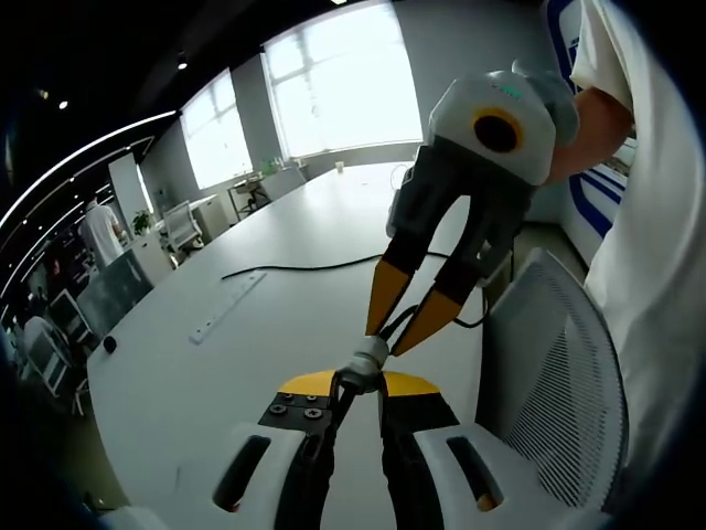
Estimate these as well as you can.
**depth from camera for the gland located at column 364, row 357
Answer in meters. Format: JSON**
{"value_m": 0.120}

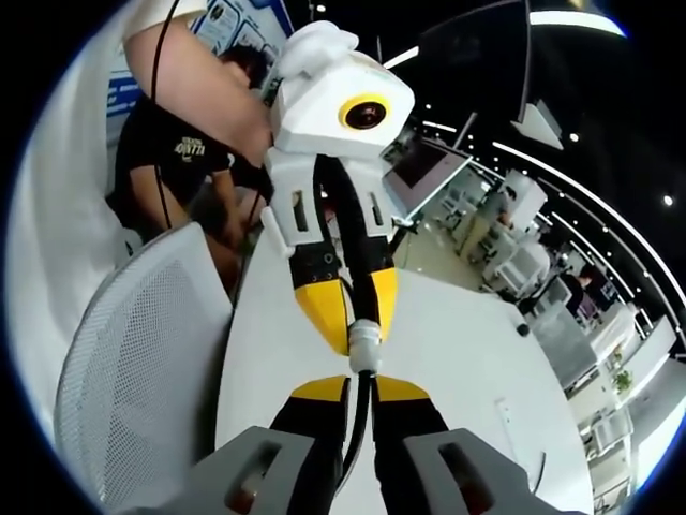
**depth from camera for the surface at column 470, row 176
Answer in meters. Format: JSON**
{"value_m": 4.575}

